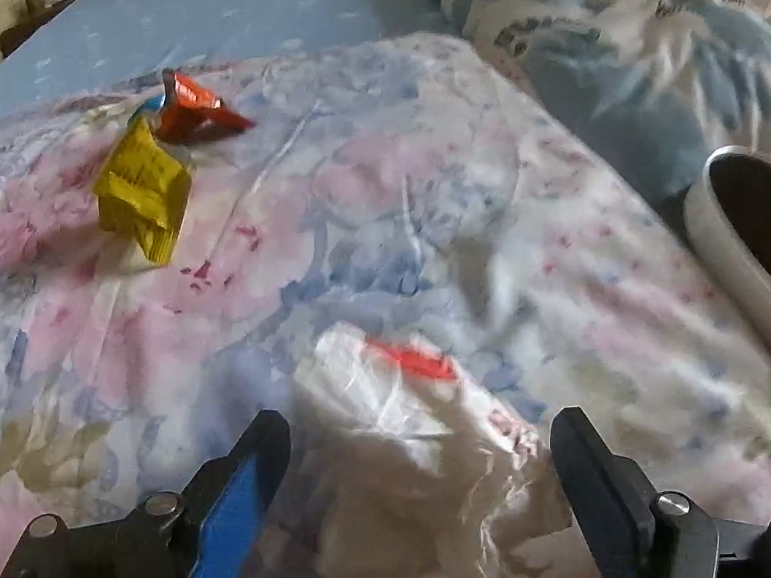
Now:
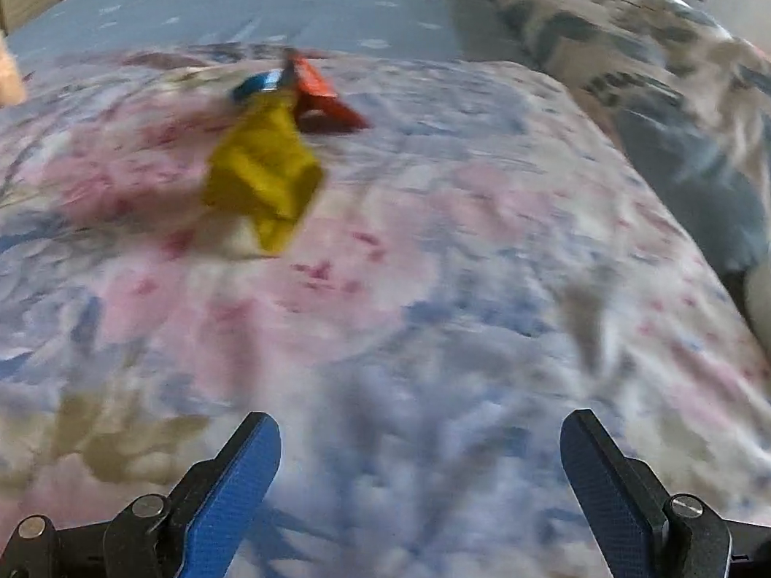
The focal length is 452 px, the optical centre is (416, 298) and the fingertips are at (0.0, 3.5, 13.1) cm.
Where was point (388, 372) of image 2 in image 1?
[261, 354]
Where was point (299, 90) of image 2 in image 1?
[178, 106]
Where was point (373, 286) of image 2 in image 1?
[249, 275]
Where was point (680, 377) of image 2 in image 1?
[595, 314]
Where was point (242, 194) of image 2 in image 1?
[127, 214]
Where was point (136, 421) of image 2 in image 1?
[55, 435]
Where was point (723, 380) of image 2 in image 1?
[652, 308]
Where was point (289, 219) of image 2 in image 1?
[165, 227]
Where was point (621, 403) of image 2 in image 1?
[516, 351]
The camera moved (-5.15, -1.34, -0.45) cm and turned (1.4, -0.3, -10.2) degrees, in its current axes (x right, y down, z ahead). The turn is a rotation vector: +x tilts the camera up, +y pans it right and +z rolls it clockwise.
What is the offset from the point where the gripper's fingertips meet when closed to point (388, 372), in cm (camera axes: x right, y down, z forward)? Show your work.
Match in image 1: (261, 354)
Lens distortion: small
Without the rotation = (261, 354) rotated by (-1.4, 0.3, 10.2) degrees = (255, 337)
Disparity in x = 255 − 388 = -133 px
Pixels from centre = 255 − 416 = -161 px
Depth = (focal length × move right − pixels from centre × move ahead) / disparity = (452 × (-5.15) − (-161) × (-0.45)) / (-133) = (-2327.8 − 72.45) / (-133) = -2400.25 / (-133) = 18.0 cm
Right of the camera = (x − centre x) × depth / focal length = (388 − 416) × 18.0 / 452 = -1.1 cm
Down from the camera = (y − centre y) × depth / focal length = (372 − 298) × 18.0 / 452 = 2.9 cm
From the fingertips = (right, down, depth) − fingertips = (-1.1, 2.9, 18.0) − (0.0, 3.5, 13.1) = (-1.1, -0.6, 4.9) cm
Between the fingers? no
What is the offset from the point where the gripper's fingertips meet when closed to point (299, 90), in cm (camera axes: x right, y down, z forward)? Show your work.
Match in image 1: (178, 106)
Lens distortion: too large to triangulate
Depth ≈ 22.8 cm
Right of the camera ≈ -6.5 cm
Down from the camera ≈ -11.6 cm
From the fingertips = (right, down, depth) − fingertips = (-6.5, -11.6, 22.8) − (0.0, 3.5, 13.1) = (-6.5, -15.1, 9.7) cm
Between the fingers? no
